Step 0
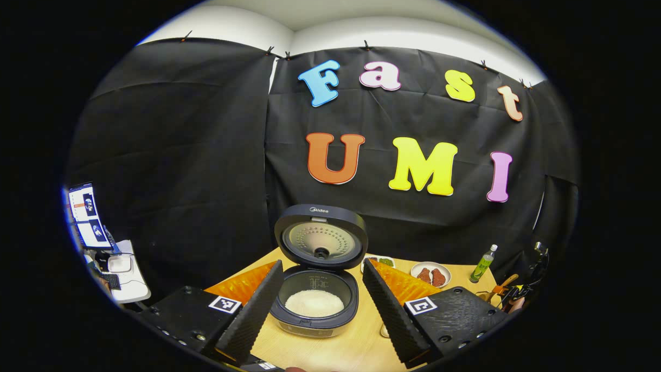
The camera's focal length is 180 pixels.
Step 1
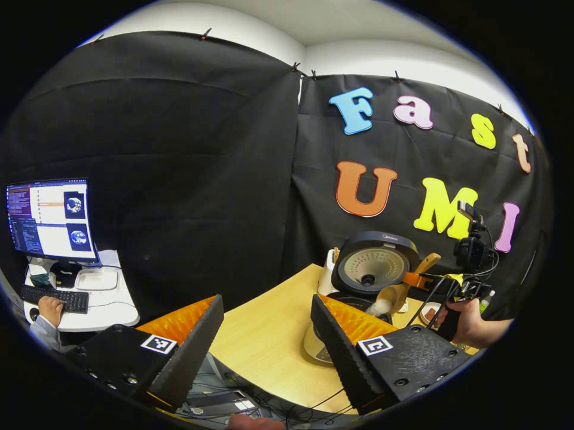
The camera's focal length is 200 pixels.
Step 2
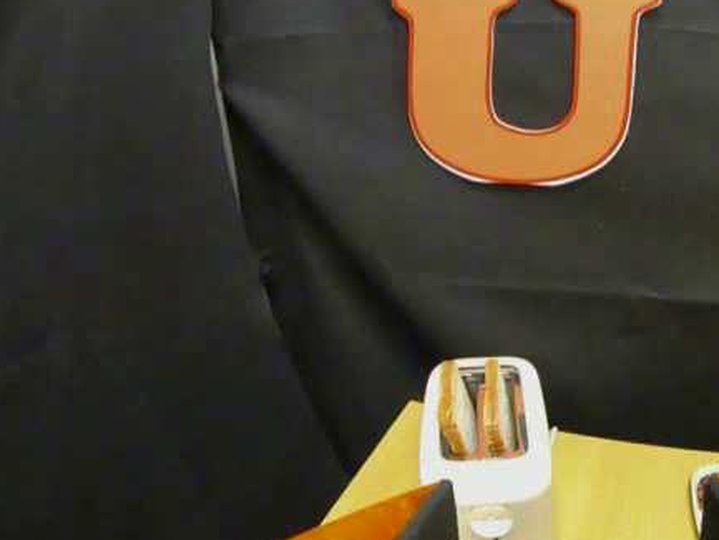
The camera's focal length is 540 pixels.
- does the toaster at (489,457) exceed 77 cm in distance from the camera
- no
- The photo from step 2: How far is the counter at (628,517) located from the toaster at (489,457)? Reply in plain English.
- Roughly 20.0 cm.
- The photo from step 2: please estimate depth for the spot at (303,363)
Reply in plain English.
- Roughly 90.5 cm from the viewpoint.
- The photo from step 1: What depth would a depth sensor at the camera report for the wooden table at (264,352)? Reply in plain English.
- 38.0 cm from the camera.
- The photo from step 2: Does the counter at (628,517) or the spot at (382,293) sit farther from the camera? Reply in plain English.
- The spot at (382,293) sits farther back.
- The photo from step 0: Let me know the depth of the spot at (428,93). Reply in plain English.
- 66.0 cm.
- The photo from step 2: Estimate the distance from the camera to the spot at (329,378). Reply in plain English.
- That's 89.3 cm.
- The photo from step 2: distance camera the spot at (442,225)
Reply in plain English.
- Its depth is about 66.8 cm.
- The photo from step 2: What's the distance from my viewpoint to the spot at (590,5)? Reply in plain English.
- Looks like 48.2 cm.
